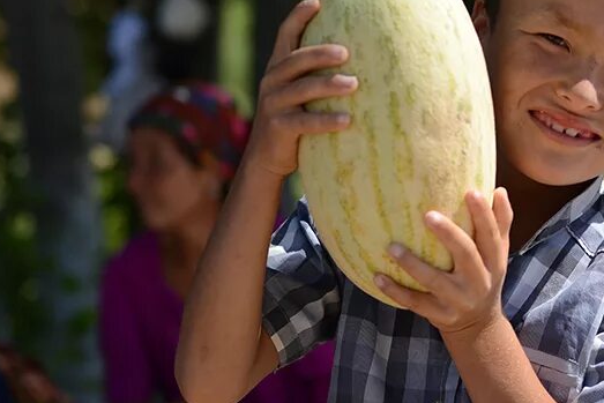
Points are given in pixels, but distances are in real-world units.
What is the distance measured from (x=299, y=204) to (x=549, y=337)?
44cm

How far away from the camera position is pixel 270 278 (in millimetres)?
2080

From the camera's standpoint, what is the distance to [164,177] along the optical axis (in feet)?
14.3

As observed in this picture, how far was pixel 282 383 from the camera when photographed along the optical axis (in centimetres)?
426

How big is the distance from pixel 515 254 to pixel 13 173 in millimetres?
5225

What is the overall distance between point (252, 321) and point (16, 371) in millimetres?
2602

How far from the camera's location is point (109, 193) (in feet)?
25.6

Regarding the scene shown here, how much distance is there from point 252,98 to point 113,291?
133 inches

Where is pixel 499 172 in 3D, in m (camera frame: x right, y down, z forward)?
(0.28, -0.04, 2.05)

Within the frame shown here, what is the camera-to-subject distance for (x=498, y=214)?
1780mm

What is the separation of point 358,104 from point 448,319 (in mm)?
288

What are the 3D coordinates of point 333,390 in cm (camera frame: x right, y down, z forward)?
(4, 27, 207)

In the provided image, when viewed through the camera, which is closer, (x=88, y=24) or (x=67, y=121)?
(x=67, y=121)

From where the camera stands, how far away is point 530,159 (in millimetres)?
1912

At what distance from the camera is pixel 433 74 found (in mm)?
1798

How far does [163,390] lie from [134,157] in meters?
0.74

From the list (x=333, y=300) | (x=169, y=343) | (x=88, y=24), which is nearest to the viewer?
(x=333, y=300)

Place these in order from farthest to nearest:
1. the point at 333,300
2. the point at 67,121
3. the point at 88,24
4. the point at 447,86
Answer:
1. the point at 88,24
2. the point at 67,121
3. the point at 333,300
4. the point at 447,86

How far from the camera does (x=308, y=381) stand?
421 centimetres

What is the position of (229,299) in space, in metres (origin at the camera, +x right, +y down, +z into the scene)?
(-0.09, 0.13, 1.93)

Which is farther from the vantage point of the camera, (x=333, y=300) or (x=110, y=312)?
(x=110, y=312)

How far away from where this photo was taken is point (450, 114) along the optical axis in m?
1.79

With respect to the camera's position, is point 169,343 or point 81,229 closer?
point 169,343
